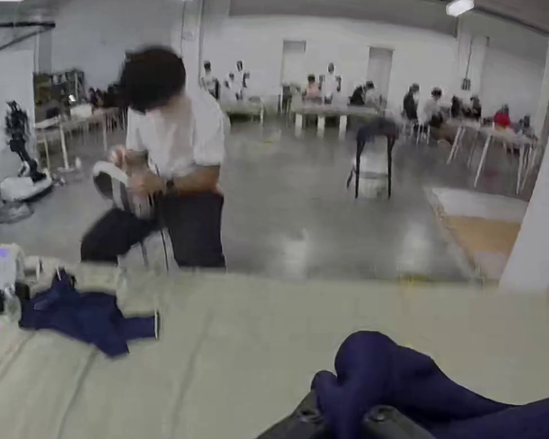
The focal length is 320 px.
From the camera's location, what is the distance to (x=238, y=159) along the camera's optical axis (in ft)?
14.169

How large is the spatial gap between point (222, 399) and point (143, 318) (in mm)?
324

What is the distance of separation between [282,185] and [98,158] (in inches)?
131.33

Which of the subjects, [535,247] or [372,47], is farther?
[372,47]

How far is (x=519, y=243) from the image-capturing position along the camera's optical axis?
1.189m

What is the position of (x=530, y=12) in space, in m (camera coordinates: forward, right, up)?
(4.614, 5.222, 4.960)

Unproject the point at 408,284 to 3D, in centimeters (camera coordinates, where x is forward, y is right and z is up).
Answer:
(88.2, 39.8, -19.0)

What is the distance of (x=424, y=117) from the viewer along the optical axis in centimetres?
590.8

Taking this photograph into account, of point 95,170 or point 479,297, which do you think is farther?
point 95,170

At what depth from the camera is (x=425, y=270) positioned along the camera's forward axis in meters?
1.829

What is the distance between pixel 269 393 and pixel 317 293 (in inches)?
13.66

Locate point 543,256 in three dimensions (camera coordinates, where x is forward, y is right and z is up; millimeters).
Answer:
(988, 1089, -120)

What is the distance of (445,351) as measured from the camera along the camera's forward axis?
62.3 cm

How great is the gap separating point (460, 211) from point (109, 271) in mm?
2817

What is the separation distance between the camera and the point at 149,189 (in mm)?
1112

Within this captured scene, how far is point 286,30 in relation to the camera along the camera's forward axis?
638.8 centimetres

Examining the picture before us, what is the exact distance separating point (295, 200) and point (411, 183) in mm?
1532

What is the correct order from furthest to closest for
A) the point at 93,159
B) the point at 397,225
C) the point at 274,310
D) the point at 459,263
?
the point at 93,159
the point at 397,225
the point at 459,263
the point at 274,310

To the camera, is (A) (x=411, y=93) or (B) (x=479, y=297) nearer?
(B) (x=479, y=297)

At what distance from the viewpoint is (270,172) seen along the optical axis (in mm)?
3763

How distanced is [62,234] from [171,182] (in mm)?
1918

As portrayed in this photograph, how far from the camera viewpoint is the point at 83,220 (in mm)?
2666

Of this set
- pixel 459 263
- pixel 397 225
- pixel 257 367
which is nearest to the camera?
pixel 257 367
